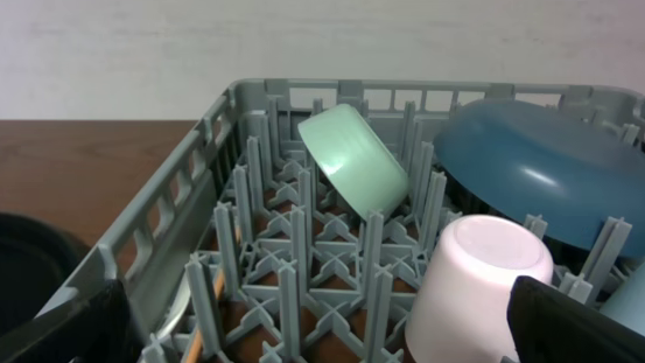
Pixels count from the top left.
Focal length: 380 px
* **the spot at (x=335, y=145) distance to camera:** 293mm
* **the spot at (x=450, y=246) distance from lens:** 205mm
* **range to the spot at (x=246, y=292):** 300mm
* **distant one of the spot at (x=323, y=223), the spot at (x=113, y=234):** The spot at (x=323, y=223)
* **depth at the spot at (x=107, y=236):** 223mm
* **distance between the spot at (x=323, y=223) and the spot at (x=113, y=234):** 198mm
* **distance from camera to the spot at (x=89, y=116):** 608mm
